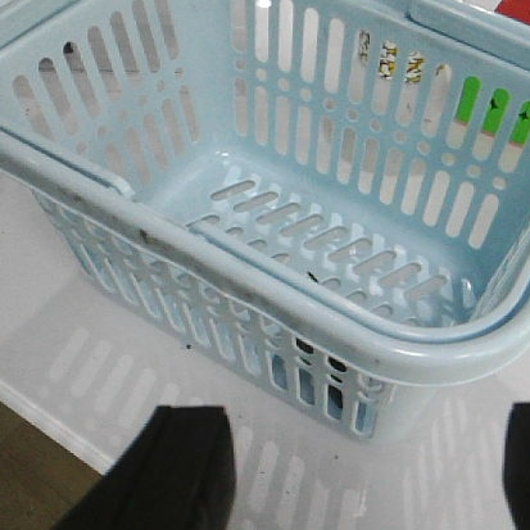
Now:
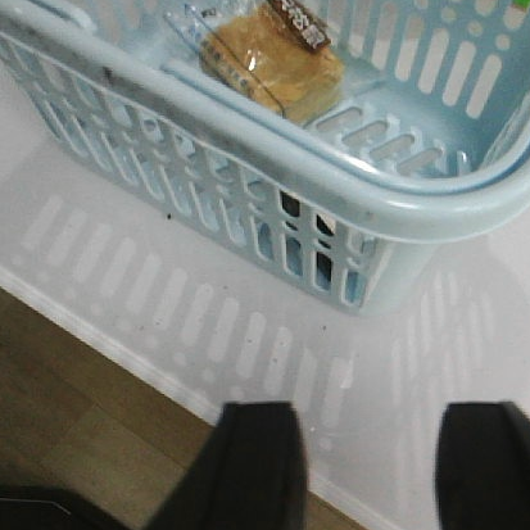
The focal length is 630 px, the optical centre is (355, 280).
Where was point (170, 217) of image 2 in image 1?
[189, 347]
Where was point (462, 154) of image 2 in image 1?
[466, 282]
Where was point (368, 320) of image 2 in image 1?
[380, 447]
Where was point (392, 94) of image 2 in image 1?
[399, 226]
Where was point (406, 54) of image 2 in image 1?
[410, 192]
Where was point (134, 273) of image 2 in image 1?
[152, 403]
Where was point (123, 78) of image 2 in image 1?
[157, 239]
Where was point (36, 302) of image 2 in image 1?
[57, 433]
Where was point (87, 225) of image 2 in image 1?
[110, 356]
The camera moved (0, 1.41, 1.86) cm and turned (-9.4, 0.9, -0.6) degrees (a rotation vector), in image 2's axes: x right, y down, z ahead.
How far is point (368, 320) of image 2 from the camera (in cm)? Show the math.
In image 1: (380, 447)
Lens distortion: small
Corrected for the turn = (380, 447) rotated by (9.4, -0.9, 0.6) degrees = (368, 340)
Parallax in y = 340 − 320 = 20 px
Pixels from centre = 340 − 280 = 60 px
Depth = (focal length × move down − pixels from centre × move ahead) / parallax = (630 × 1.41 − 60 × 1.86) / 20 = (888.3 − 111.6) / 20 = 776.7 / 20 = 38.8 cm
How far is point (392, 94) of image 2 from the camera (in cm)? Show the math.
In image 1: (399, 226)
Lens distortion: small
Corrected for the turn = (399, 226) rotated by (9.4, -0.9, 0.6) degrees = (391, 120)
Parallax in y = 120 − 94 = 26 px
Pixels from centre = 120 − 280 = -160 px
Depth = (focal length × move down − pixels from centre × move ahead) / parallax = (630 × 1.41 − (-160) × 1.86) / 26 = (888.3 − (-297.6)) / 26 = 1185.9 / 26 = 45.6 cm
